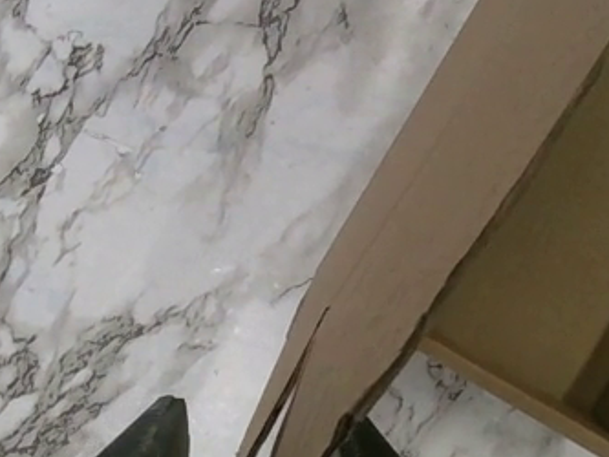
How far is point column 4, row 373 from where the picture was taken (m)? That's 0.264 m.
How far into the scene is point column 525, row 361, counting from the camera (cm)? Roughly 24.8 cm.
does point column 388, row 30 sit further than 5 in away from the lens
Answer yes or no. yes
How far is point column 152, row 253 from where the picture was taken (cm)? 26.1 cm, roughly.
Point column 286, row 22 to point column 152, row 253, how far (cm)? It comes to 8.6 cm.
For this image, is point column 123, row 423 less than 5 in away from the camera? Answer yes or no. no
